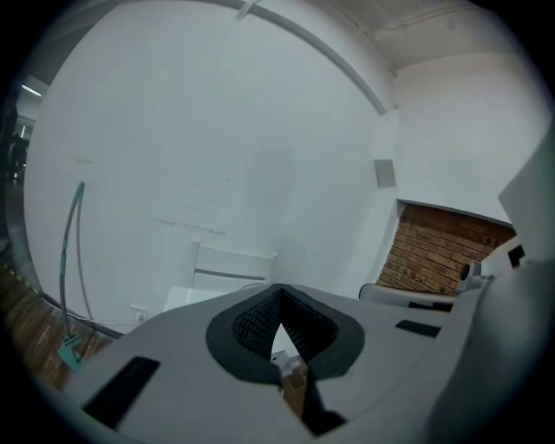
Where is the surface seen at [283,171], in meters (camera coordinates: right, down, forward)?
(0.016, -0.202, 0.518)

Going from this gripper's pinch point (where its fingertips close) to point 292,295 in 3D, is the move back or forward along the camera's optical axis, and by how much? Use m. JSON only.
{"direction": "back", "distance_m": 0.021}

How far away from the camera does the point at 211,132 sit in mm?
374

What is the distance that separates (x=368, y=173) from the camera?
76.6 centimetres

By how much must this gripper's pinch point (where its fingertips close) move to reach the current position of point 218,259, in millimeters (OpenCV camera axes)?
(-244, 99, 359)

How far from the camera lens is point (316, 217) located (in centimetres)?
64.3

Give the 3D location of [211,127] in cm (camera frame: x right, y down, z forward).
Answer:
(-23.7, -32.6, 36.9)

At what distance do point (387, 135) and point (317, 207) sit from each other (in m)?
0.80

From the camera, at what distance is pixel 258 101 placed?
0.40m

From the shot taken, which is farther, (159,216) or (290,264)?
(290,264)

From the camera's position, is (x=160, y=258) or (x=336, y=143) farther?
(x=336, y=143)

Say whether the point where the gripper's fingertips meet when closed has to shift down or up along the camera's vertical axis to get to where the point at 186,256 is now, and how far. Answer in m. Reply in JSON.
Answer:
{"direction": "down", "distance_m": 0.082}

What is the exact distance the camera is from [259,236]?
21.16 inches

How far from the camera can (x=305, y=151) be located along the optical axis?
53.7 cm

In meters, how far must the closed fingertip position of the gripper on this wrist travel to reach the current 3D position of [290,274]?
0.59

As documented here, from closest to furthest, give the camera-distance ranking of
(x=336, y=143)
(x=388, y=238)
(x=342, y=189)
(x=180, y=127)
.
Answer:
1. (x=180, y=127)
2. (x=336, y=143)
3. (x=342, y=189)
4. (x=388, y=238)

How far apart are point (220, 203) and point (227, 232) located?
0.12 metres

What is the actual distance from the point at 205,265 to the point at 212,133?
1.590ft

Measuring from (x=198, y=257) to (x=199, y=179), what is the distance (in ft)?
0.94

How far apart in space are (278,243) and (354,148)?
69.8cm

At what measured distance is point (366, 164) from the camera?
735 millimetres

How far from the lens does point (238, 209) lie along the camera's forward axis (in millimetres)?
481

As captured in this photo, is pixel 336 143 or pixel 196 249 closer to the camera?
pixel 196 249

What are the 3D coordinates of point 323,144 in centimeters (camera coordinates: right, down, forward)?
(21.1, -36.8, 56.5)

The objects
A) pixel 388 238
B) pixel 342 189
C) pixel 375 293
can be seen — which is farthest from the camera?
pixel 388 238

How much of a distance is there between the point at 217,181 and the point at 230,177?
49 millimetres

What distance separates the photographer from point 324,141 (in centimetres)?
56.7
